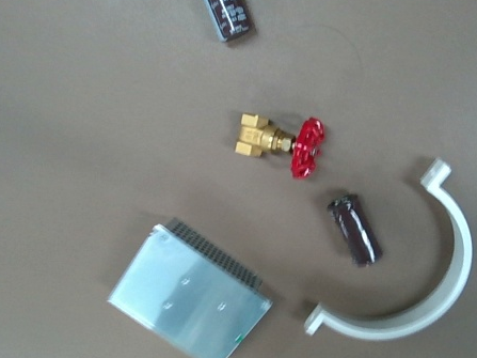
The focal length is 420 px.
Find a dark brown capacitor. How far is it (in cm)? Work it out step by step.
Pixel: (353, 230)
Edge pixels: (340, 196), (372, 263)
Size in the image = sqrt((372 - 340)^2 + (263 - 196)^2) = 74 px
Real size ≈ 6.7 cm
Distance = focal length * real size / size in the image = 420 * 6.7 / 74 = 38.0 cm
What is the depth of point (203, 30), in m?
0.357
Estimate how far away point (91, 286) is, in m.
0.445
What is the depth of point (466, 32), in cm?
33.2
